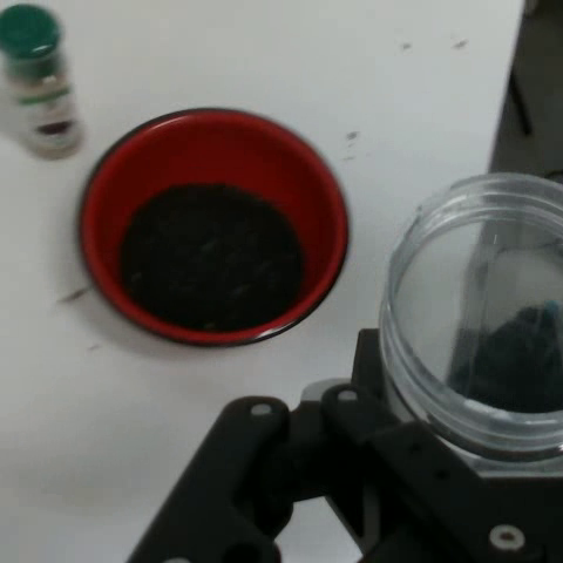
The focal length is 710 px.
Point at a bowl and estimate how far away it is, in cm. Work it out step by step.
Location: (214, 223)
Endpoints: (80, 226), (347, 226)
Apparent size = 347 - 80 = 267 px
Actual size ≈ 14.9 cm
Depth = focal length * actual size / apparent size = 710 * 14.9 / 267 = 39.6 cm
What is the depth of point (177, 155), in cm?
44.8
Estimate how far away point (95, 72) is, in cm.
50.3
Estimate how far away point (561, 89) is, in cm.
129.9
